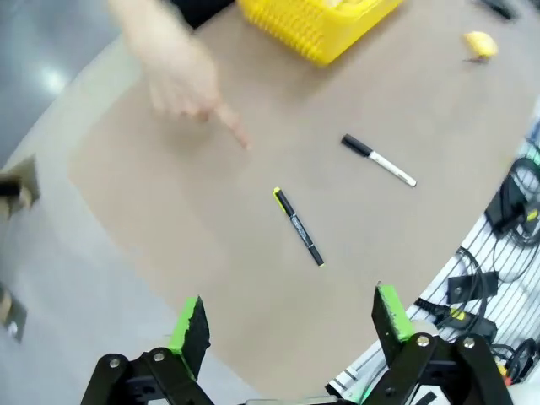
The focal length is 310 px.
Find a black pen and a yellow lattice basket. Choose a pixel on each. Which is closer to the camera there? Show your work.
Black pen: pixel (283, 202), depth ≈ 44.7 cm
Yellow lattice basket: pixel (319, 29), depth ≈ 36.9 cm
Compare the depths: 36.9 < 44.7
Closer to the camera: yellow lattice basket
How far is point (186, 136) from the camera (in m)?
0.464
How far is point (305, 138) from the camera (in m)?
0.461
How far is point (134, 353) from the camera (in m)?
1.281
